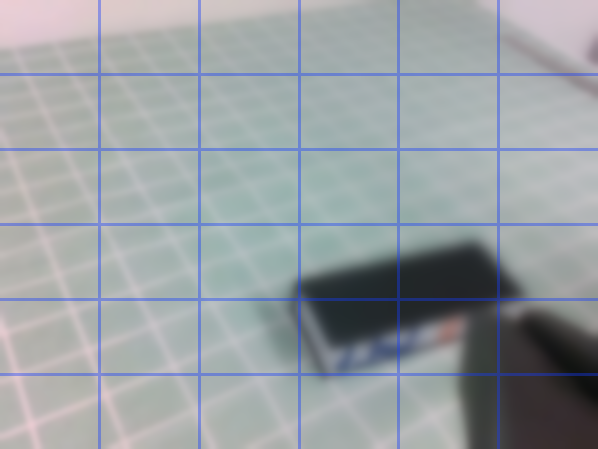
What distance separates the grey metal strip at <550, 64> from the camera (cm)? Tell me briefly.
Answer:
Close to 71.8 cm.
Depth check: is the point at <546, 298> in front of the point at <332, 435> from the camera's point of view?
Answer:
No
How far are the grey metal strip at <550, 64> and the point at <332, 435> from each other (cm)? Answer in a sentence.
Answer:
I'd say 58.2 cm.
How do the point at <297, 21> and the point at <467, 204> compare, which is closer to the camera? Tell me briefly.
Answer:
the point at <467, 204>
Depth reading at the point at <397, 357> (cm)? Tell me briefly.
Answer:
Depth: 39.2 cm.
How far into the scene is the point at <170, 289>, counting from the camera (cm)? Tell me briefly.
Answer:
42.4 cm.
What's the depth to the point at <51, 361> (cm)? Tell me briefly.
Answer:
Around 37.6 cm.
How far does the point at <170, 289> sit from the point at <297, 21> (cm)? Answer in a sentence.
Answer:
It's about 47.7 cm.
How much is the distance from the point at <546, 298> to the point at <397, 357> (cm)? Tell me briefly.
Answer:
approx 13.9 cm
